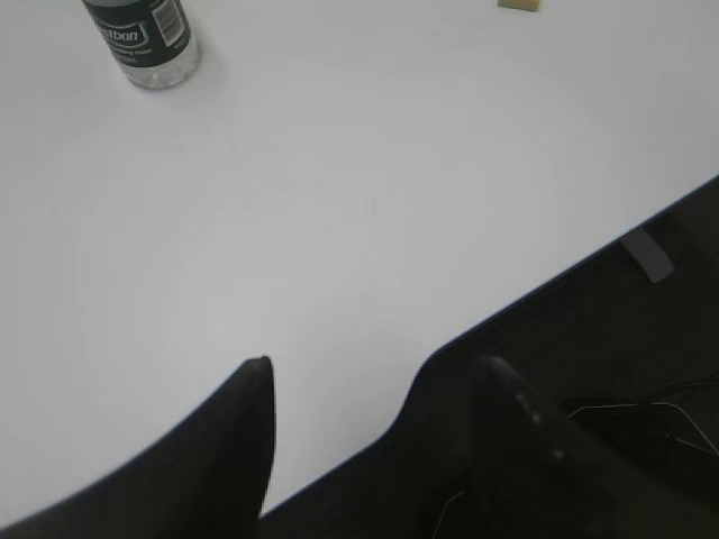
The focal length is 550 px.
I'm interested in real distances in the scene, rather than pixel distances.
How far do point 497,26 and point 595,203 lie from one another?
0.165 meters

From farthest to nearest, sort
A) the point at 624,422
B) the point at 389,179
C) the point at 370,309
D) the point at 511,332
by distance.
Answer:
the point at 511,332, the point at 624,422, the point at 389,179, the point at 370,309

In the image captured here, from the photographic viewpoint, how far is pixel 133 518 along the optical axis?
0.064 meters

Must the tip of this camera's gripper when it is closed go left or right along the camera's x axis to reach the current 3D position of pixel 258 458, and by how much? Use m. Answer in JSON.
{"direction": "left", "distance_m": 0.022}

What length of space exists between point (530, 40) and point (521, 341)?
27.10 inches

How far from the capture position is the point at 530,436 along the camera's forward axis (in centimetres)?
8.6

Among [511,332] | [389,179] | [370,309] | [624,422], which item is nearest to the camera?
[370,309]

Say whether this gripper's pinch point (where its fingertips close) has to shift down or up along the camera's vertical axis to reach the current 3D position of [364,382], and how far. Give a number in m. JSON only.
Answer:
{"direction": "down", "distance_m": 0.041}

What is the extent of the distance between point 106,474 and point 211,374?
0.073m

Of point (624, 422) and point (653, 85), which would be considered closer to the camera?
point (653, 85)

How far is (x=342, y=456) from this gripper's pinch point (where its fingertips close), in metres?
0.197

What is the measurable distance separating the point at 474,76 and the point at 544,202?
0.113m

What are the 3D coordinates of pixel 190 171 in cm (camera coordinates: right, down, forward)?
(-11.5, -5.4, 37.9)

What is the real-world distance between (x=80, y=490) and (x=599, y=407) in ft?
2.490

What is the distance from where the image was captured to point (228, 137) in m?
0.391

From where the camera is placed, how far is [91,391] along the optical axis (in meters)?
0.317

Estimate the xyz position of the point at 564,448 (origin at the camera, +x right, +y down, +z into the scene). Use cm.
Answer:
(3.0, 2.9, 8.1)

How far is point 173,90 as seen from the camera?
1.340 feet

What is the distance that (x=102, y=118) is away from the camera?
15.68 inches

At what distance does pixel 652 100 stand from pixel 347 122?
21.8cm

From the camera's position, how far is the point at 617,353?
994 mm

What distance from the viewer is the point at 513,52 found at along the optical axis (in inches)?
16.52

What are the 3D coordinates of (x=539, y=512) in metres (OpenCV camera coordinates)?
(0.026, 0.038, 0.080)

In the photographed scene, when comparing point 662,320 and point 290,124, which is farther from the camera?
point 662,320

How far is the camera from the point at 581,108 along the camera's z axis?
0.396 m

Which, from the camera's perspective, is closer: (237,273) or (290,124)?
(237,273)

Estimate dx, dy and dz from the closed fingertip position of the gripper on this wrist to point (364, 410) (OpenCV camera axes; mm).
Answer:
(0, 55, 191)
